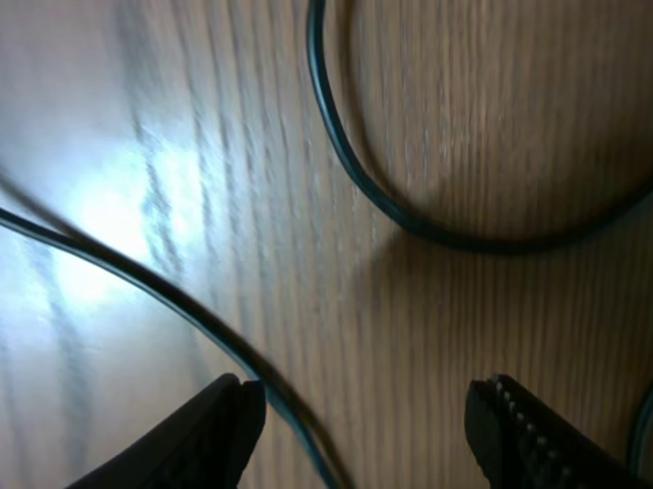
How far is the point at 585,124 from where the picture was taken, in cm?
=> 12.5 cm
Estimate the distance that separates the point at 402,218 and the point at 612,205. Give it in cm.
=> 6.7 cm
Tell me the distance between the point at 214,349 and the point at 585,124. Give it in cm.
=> 14.0 cm
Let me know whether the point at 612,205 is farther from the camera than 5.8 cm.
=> yes
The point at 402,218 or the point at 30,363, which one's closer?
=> the point at 402,218
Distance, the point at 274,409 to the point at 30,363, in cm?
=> 8.7 cm
